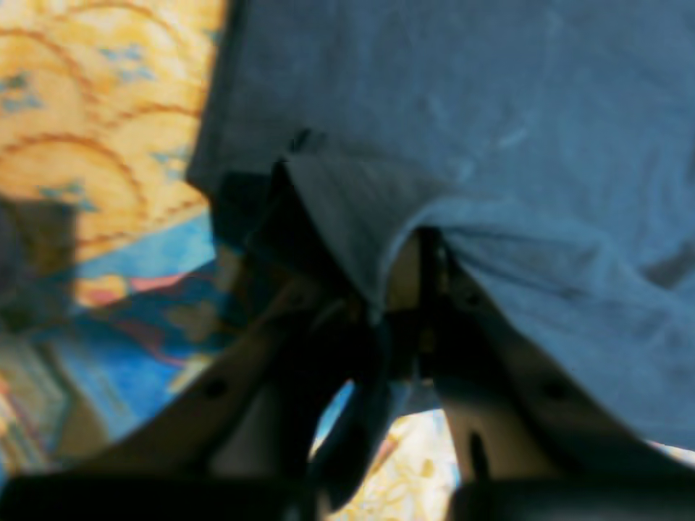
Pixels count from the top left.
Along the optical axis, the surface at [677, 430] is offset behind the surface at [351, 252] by 8.4 centimeters.
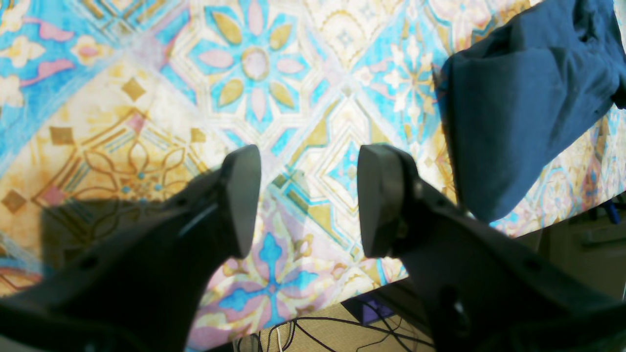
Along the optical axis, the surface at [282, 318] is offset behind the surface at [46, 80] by 5.7 centimeters.
